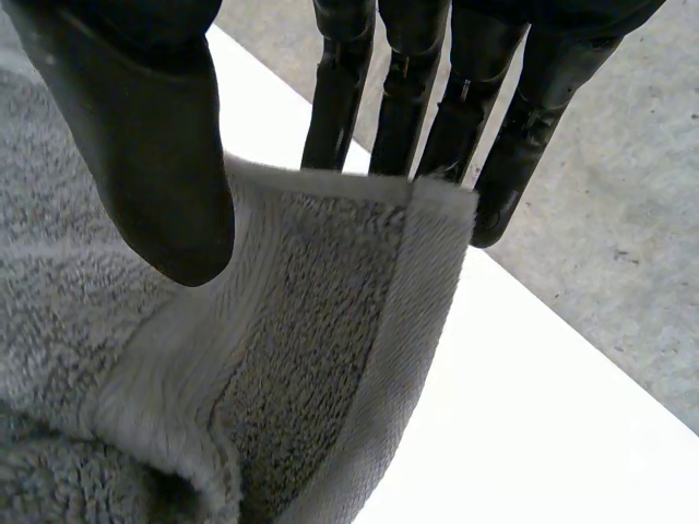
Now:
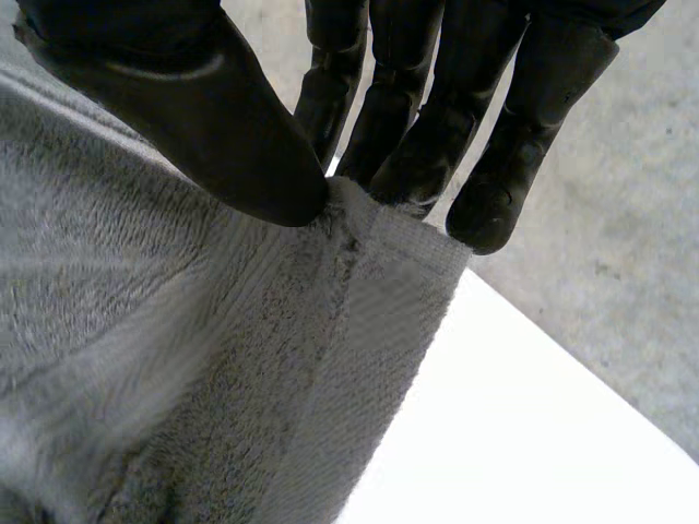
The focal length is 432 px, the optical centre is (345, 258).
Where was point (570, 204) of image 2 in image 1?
[591, 189]
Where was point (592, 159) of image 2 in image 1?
[615, 144]
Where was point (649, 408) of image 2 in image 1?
[661, 392]
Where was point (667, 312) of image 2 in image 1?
[685, 298]
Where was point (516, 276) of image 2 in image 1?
[532, 261]
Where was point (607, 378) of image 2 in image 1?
[621, 362]
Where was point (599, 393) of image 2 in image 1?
[613, 377]
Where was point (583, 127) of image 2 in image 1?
[607, 111]
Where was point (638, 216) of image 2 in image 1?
[659, 202]
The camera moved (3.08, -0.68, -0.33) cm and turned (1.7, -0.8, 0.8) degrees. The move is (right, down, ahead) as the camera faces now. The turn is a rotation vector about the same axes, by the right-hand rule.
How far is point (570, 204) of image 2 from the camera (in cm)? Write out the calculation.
Match in image 1: (591, 189)
Lens distortion: small
With the camera's turn undone = (591, 189) rotated by (-1.7, 0.8, -0.8) degrees = (597, 198)
Shift in x = 597 - 570 = 27 px
Pixels from centre = 597 - 345 = 252 px
Depth = (focal length · move right - pixels from centre · move ahead) / shift = (432 · 3.08 - 252 · (-0.33)) / 27 = (1330.56 - (-83.16)) / 27 = 1413.72 / 27 = 52.4 cm
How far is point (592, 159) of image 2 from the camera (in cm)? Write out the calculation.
Match in image 1: (615, 144)
Lens distortion: small
With the camera's turn undone = (615, 144) rotated by (-1.7, 0.8, -0.8) degrees = (620, 153)
Shift in x = 620 - 592 = 28 px
Pixels from centre = 620 - 345 = 275 px
Depth = (focal length · move right - pixels from centre · move ahead) / shift = (432 · 3.08 - 275 · (-0.33)) / 28 = (1330.56 - (-90.75)) / 28 = 1421.31 / 28 = 50.8 cm
